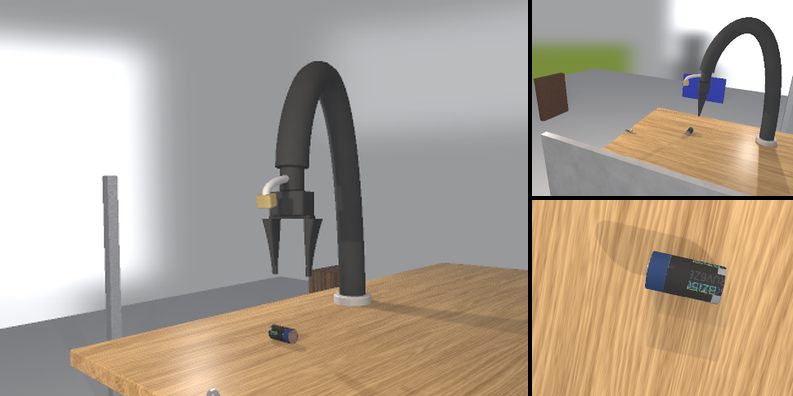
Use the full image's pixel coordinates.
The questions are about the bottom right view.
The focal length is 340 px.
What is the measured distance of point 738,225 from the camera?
23.1 cm

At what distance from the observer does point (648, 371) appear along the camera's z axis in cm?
25.9

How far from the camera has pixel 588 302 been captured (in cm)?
25.2

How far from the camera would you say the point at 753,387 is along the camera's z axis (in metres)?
0.254

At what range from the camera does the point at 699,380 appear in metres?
0.257

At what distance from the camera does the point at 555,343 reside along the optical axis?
0.856 feet
